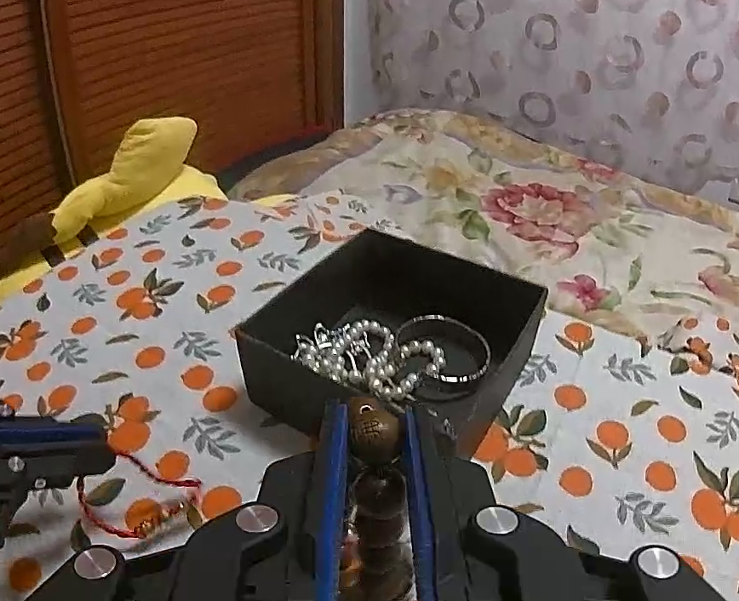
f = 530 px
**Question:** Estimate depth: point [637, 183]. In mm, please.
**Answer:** 1204 millimetres.

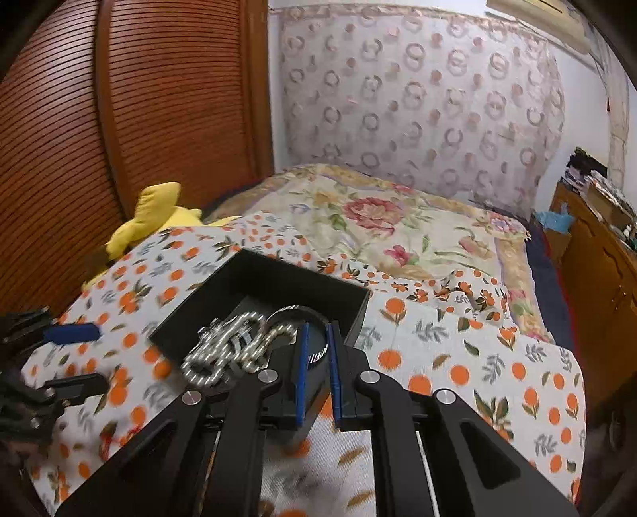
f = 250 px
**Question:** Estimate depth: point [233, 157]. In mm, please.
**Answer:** 1040 millimetres.

